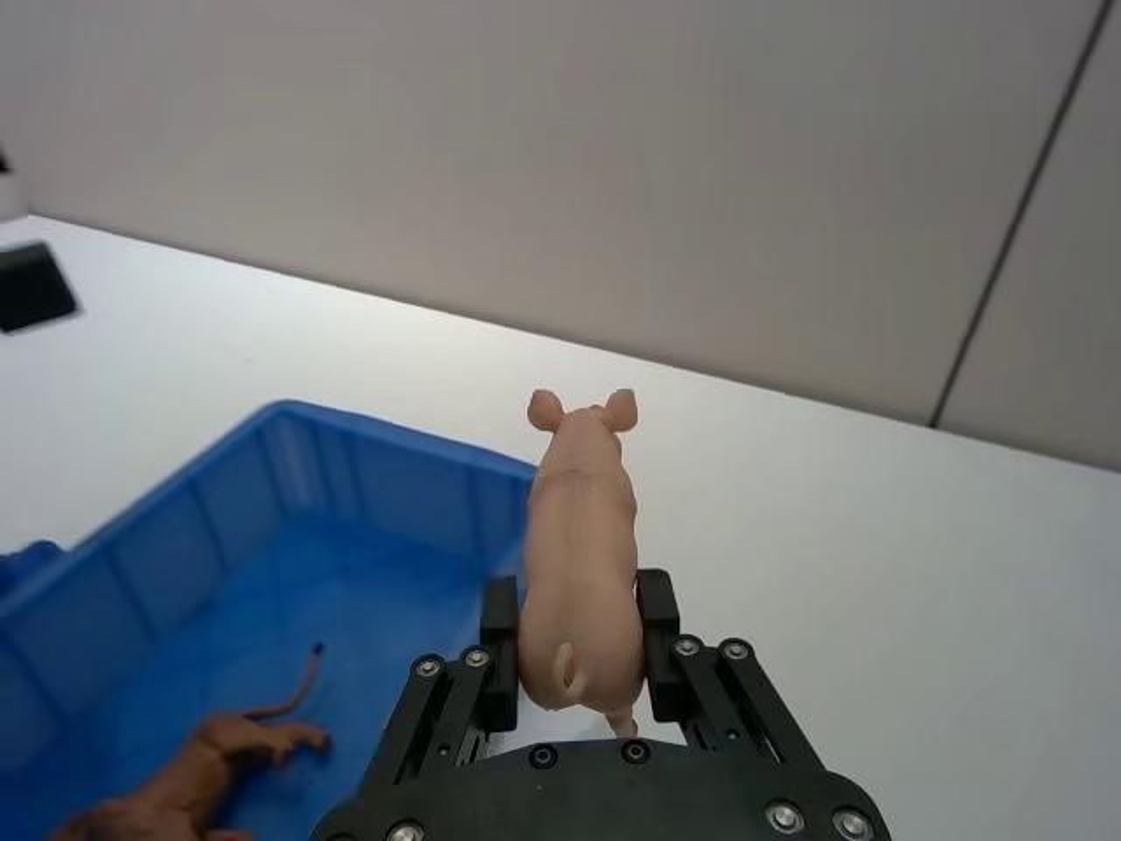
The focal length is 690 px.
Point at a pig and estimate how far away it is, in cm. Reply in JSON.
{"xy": [582, 622], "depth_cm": 15.1}
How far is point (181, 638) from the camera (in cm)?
32.9
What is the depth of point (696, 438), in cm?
47.6
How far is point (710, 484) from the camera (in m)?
0.439
